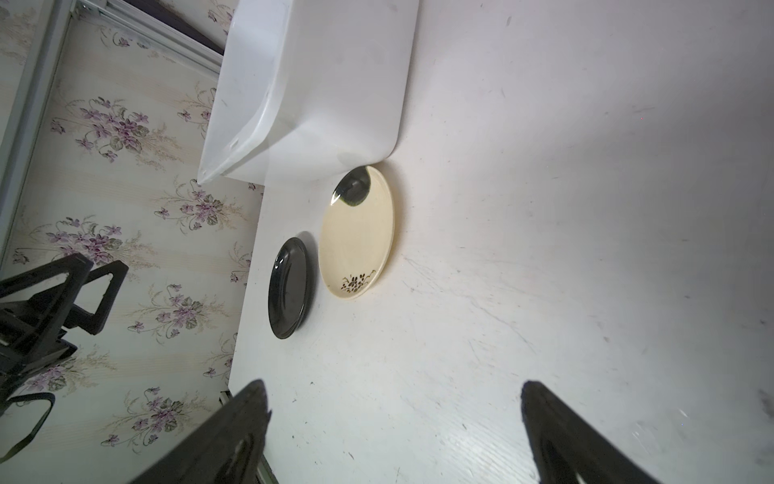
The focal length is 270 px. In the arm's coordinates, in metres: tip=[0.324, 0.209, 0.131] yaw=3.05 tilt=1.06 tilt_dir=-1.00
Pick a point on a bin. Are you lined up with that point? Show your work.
Bin: at (335, 84)
Going straight down, the gripper lands at: (530, 362)
Offset right in the image ≈ -0.096 m
Offset up in the image ≈ 0.213 m
Image right, in the arm's axes = (cos(yaw), sin(yaw)) = (cos(3.05), sin(3.05)) = (-0.996, 0.091)
Image up, in the arm's axes = (-sin(yaw), cos(yaw)) = (-0.091, -0.996)
Move = offset right × image right + offset up × image up = -0.096 × (-0.996, 0.091) + 0.213 × (-0.091, -0.996) = (0.076, -0.221) m
Target = tip + move = (0.324, 0.209) + (0.076, -0.221) = (0.400, -0.012) m
Length of the move = √(0.076² + (-0.221)²) = 0.234 m
Lined up (within 0.02 m)? 0.234 ≥ 0.02, so no
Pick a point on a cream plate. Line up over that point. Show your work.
Cream plate: at (356, 239)
Going straight down, the gripper lands at: (530, 362)
Offset right in the image ≈ -0.190 m
Offset up in the image ≈ 0.119 m
Image right, in the arm's axes = (cos(yaw), sin(yaw)) = (cos(3.05), sin(3.05)) = (-0.996, 0.091)
Image up, in the arm's axes = (-sin(yaw), cos(yaw)) = (-0.091, -0.996)
Move = offset right × image right + offset up × image up = -0.190 × (-0.996, 0.091) + 0.119 × (-0.091, -0.996) = (0.178, -0.136) m
Target = tip + move = (0.324, 0.209) + (0.178, -0.136) = (0.502, 0.073) m
Length of the move = √(0.178² + (-0.136)²) = 0.224 m
Lined up already (within 0.02 m)? 0.224 ≥ 0.02, so no
